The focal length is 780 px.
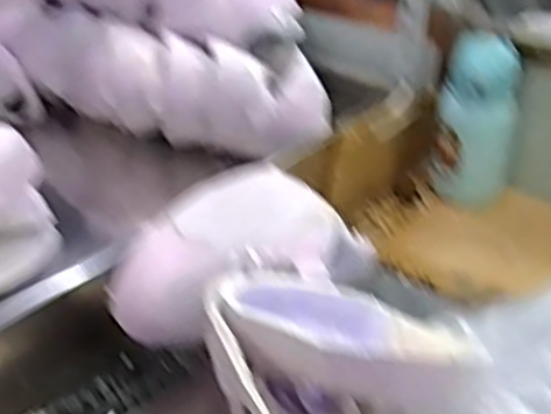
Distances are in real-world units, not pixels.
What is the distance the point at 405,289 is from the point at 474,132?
0.202m

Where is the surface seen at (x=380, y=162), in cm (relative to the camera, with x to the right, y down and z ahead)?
(12.0, -5.0, 89.0)

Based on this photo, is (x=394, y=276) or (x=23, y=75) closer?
(x=394, y=276)

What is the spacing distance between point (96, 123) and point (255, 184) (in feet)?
1.648

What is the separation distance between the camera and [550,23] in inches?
34.00

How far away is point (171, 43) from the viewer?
3.153ft

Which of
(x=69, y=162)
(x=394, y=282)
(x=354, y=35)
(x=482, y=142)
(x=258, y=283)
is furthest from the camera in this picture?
(x=69, y=162)

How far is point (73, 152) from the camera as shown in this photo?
3.659 feet

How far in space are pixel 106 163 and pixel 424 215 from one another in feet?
1.510

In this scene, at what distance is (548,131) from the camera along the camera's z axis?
96.2cm

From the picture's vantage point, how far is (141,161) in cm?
105.8

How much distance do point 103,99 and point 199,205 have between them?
488 mm

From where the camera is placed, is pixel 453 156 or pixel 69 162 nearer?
pixel 453 156

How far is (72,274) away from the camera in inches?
23.40

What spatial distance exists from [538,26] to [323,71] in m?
0.272

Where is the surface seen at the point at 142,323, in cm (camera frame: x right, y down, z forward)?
(-9.9, 8.7, 58.3)

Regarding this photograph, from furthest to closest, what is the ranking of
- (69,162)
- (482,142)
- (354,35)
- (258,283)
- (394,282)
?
(69,162)
(354,35)
(482,142)
(394,282)
(258,283)

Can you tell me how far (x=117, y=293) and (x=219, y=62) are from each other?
42.6cm

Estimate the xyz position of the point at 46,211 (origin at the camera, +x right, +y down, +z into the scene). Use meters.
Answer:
(-0.232, 0.006, 0.810)

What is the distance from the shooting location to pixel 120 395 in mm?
643

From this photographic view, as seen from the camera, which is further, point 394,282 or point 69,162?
point 69,162

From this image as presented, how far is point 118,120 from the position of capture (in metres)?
1.041

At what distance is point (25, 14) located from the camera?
1062 mm
